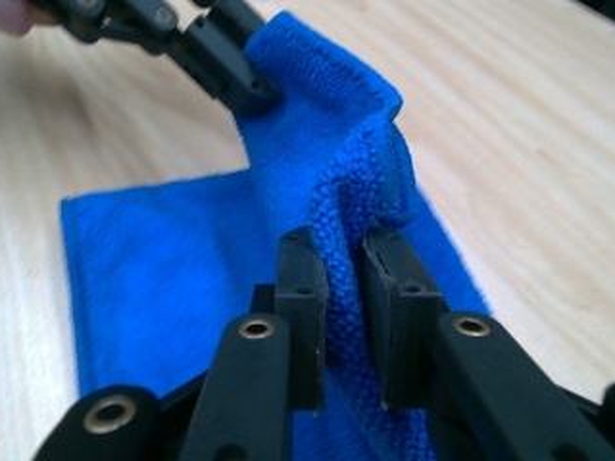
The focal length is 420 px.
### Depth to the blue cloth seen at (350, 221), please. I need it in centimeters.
10.0

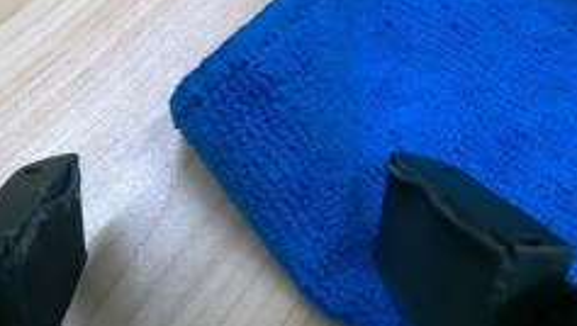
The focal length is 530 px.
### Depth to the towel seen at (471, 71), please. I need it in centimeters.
12.0

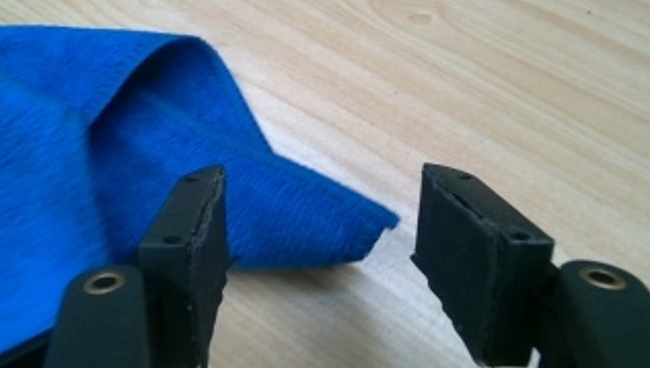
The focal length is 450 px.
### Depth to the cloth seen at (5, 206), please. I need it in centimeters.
11.6

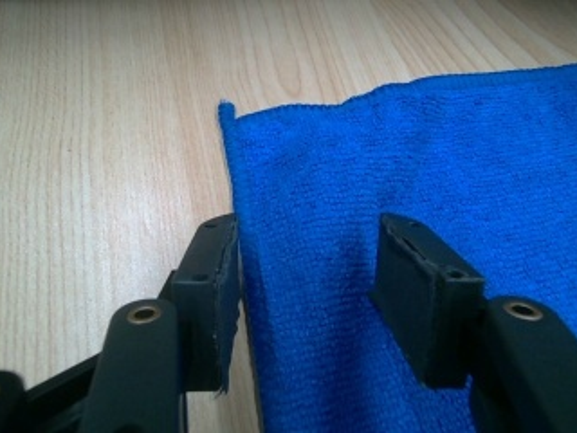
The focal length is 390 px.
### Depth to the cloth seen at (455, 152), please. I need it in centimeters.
13.9

